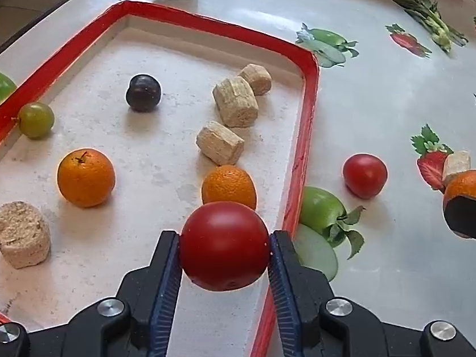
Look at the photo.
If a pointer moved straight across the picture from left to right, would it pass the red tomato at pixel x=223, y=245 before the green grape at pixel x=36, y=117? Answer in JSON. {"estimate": "no"}
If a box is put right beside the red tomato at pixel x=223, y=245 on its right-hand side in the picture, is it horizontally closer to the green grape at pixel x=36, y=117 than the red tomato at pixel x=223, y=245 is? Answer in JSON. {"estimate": "no"}
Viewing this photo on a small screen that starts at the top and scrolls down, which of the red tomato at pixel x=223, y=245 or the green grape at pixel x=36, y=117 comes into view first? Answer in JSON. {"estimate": "the green grape"}
